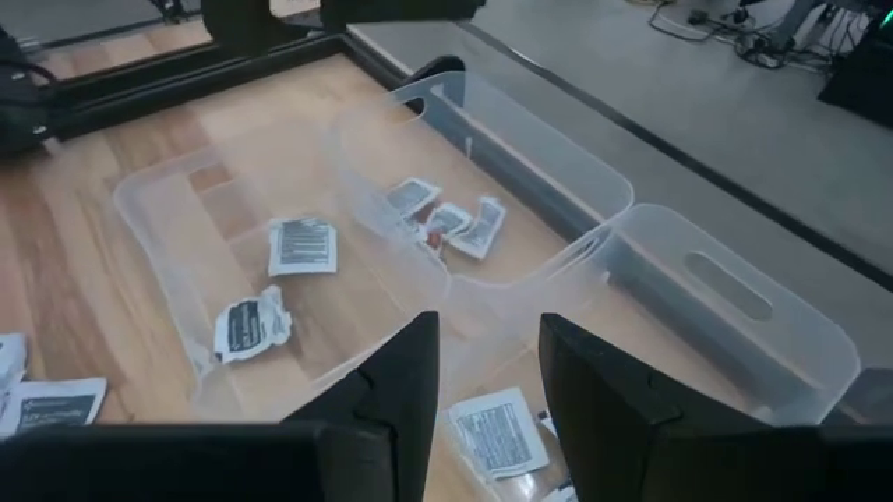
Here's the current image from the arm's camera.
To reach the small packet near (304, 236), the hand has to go left.
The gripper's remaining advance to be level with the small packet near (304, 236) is 24 cm.
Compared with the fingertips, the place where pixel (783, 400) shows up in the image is lower.
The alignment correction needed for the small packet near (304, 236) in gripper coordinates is 12 cm left and 6 cm down.
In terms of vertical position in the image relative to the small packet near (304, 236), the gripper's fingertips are further down.
